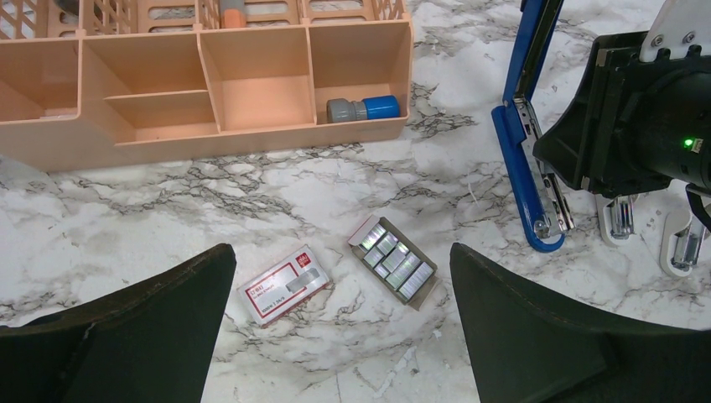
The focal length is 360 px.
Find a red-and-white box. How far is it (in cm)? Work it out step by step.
Location: (277, 290)
Endpoints: (248, 309), (318, 264)
Size in the image = √((318 - 248)² + (309 - 264)²) = 83 px
Actual size ≈ 6.6 cm
Depth = focal length × actual size / size in the image = 360 × 6.6 / 83 = 28.6 cm
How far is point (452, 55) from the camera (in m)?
0.388
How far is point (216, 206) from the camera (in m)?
0.324
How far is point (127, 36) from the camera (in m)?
0.261
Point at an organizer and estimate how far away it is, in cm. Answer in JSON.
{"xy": [137, 86], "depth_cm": 31.1}
